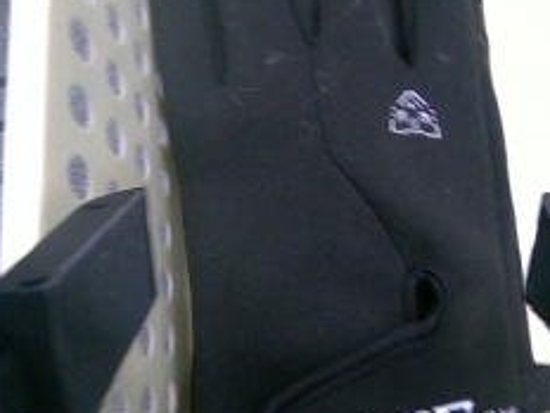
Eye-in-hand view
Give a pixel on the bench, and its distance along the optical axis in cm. The camera can't see the bench from here.
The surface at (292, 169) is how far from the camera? 13.1 cm
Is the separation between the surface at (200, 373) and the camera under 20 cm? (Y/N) Y
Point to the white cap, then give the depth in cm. I'd need a view that shows the white cap, and this one doesn't.
